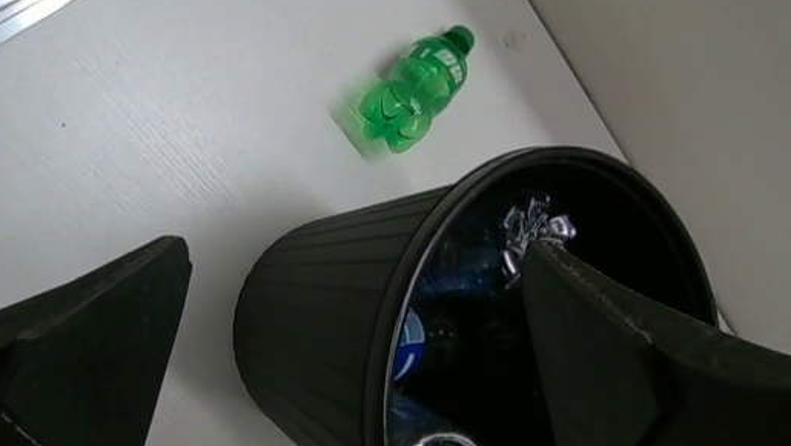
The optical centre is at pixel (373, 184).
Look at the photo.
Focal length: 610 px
Prompt: Please provide the camera-relative position of the green bottle as an (x, y, z) triple in cm, using the convention x right, y down, z forward.
Response: (2.3, -6.4, 50.9)

